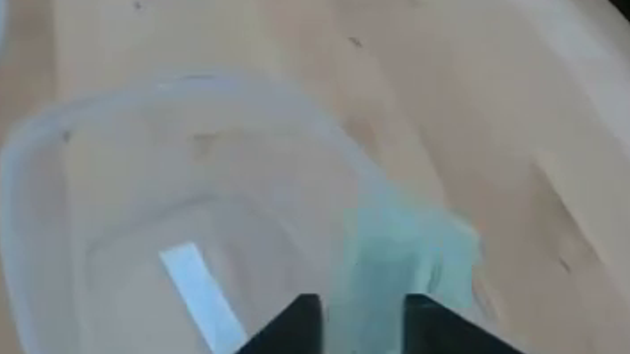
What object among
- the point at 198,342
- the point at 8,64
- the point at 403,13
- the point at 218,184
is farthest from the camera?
the point at 403,13

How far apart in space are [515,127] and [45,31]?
0.678ft

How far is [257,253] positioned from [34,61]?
0.410 ft

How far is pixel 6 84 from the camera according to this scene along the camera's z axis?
224 millimetres

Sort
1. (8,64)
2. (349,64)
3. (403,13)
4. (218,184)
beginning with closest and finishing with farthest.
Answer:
(218,184) → (8,64) → (349,64) → (403,13)

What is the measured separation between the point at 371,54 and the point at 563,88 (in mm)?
94

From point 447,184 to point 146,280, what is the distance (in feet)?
0.39

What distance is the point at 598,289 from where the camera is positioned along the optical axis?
0.21 m

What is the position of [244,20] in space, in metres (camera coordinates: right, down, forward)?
(-0.033, -0.072, 0.273)

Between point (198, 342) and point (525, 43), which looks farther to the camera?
point (525, 43)

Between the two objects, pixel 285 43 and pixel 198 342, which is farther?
pixel 285 43

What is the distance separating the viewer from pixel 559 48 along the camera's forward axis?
0.987ft

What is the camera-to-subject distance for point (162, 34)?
0.26 m

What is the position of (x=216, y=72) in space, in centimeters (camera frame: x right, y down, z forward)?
(-4.2, -4.4, 24.8)

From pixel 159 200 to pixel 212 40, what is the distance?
0.09m

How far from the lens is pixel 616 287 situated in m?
0.21

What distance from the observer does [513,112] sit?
0.865ft

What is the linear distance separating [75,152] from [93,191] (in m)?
0.02

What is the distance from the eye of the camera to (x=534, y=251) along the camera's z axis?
0.22m

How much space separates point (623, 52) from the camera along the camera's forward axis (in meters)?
0.31

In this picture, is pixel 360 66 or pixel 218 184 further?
pixel 360 66

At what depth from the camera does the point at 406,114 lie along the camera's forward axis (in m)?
0.25

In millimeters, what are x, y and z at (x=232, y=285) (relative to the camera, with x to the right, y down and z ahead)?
(-27, 35, 185)
